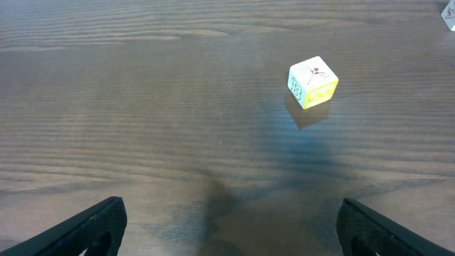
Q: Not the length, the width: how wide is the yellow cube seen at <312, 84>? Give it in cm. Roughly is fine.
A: 4 cm
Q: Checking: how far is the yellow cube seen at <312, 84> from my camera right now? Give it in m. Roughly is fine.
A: 0.19 m
